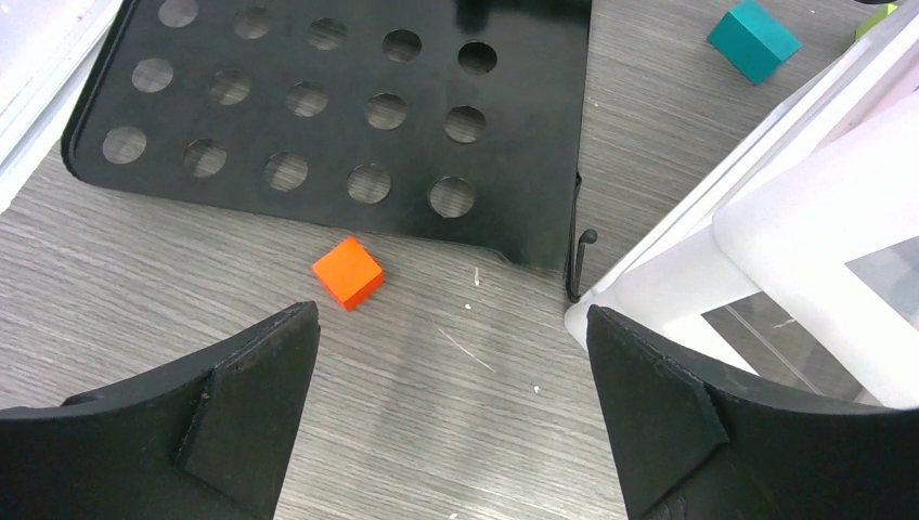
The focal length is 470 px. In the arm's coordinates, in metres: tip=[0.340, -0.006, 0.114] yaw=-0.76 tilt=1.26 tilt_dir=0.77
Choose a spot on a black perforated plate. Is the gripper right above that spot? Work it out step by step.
Black perforated plate: at (228, 105)
Where the gripper would land: (428, 368)
Gap right in the image ≈ -0.119 m
Gap up in the image ≈ 0.144 m
Image right, in the arm's axes = (cos(yaw), sin(yaw)) = (cos(-0.76), sin(-0.76)) = (0.725, -0.689)
Image up, in the arm's axes = (-sin(yaw), cos(yaw)) = (0.689, 0.725)
Move = gap right × image right + gap up × image up = -0.119 × (0.725, -0.689) + 0.144 × (0.689, 0.725) = (0.013, 0.186) m
Target = tip + move = (0.340, -0.006) + (0.013, 0.186) = (0.353, 0.180) m
Length of the move = √(0.013² + 0.186²) = 0.186 m
Lined up (within 0.02 m)? 0.186 ≥ 0.02, so no
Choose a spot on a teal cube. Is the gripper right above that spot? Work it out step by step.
Teal cube: at (751, 38)
Where the gripper would land: (428, 368)
Gap right in the image ≈ 0.207 m
Gap up in the image ≈ 0.215 m
Image right, in the arm's axes = (cos(yaw), sin(yaw)) = (cos(-0.76), sin(-0.76)) = (0.725, -0.689)
Image up, in the arm's axes = (-sin(yaw), cos(yaw)) = (0.689, 0.725)
Move = gap right × image right + gap up × image up = 0.207 × (0.725, -0.689) + 0.215 × (0.689, 0.725) = (0.298, 0.013) m
Target = tip + move = (0.340, -0.006) + (0.298, 0.013) = (0.638, 0.007) m
Length of the move = √(0.298² + 0.013²) = 0.298 m
Lined up (within 0.02 m)? 0.298 ≥ 0.02, so no
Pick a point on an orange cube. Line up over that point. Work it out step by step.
Orange cube: at (349, 271)
Where the gripper would land: (428, 368)
Gap right in the image ≈ -0.040 m
Gap up in the image ≈ 0.041 m
Image right, in the arm's axes = (cos(yaw), sin(yaw)) = (cos(-0.76), sin(-0.76)) = (0.725, -0.689)
Image up, in the arm's axes = (-sin(yaw), cos(yaw)) = (0.689, 0.725)
Move = gap right × image right + gap up × image up = -0.040 × (0.725, -0.689) + 0.041 × (0.689, 0.725) = (-0.001, 0.057) m
Target = tip + move = (0.340, -0.006) + (-0.001, 0.057) = (0.339, 0.051) m
Length of the move = √((-0.001)² + 0.057²) = 0.057 m
Already lined up (within 0.02 m)? 0.057 ≥ 0.02, so no
